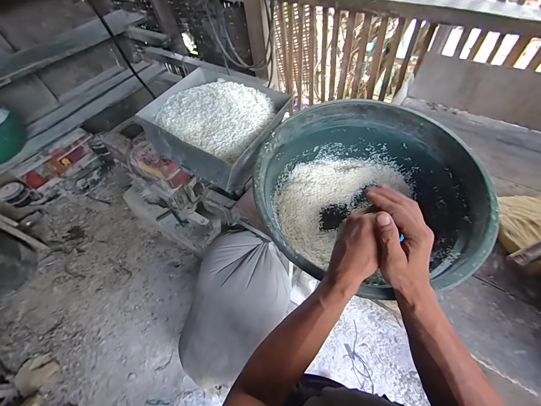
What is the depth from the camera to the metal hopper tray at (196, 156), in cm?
57.7
